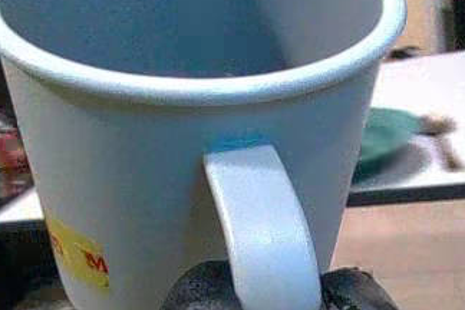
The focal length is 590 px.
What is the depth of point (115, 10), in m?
0.138
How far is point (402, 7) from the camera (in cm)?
10.6
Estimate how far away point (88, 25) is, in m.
0.136
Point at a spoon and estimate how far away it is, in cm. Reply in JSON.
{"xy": [439, 127], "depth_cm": 66.3}
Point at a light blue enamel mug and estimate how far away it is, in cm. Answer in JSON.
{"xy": [193, 59], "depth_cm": 15.3}
